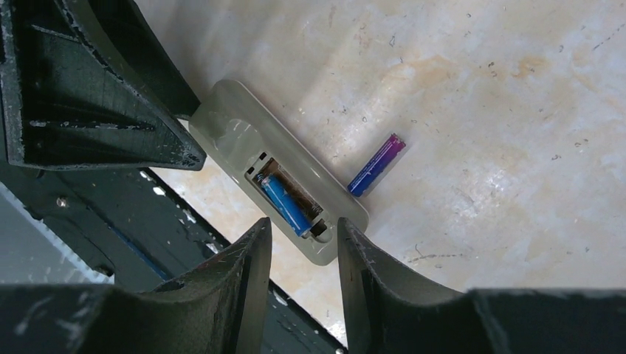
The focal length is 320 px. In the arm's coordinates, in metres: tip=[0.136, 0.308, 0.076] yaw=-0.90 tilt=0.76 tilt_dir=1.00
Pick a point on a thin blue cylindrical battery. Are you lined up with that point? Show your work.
Thin blue cylindrical battery: at (272, 187)
Spot straight below the gripper: (328, 201)
Gap right in the picture ≈ -0.035 m
Gap up in the picture ≈ 0.007 m
Picture right, in the arm's axes = (cos(yaw), sin(yaw)) = (cos(-0.90), sin(-0.90)) = (0.622, -0.783)
Picture up, in the arm's axes = (-sin(yaw), cos(yaw)) = (0.783, 0.622)
Move = gap right × picture right + gap up × picture up = -0.035 × (0.622, -0.783) + 0.007 × (0.783, 0.622) = (-0.016, 0.032) m
Goal = tip + move = (0.136, 0.308) + (-0.016, 0.032) = (0.120, 0.340) m
Length of the move = √((-0.016)² + 0.032²) = 0.036 m
Lined up (within 0.02 m)? 0.036 ≥ 0.02, so no
